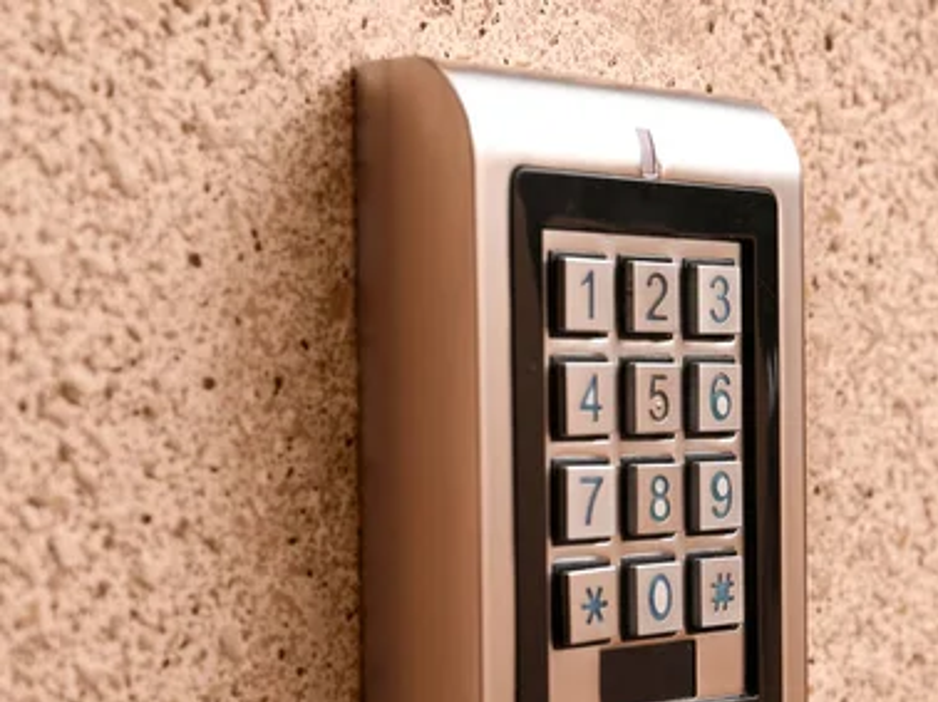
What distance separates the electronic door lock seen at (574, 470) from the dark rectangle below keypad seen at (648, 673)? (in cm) 3.5
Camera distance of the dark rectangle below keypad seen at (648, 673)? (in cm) 40.2
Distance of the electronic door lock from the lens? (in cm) 39.2
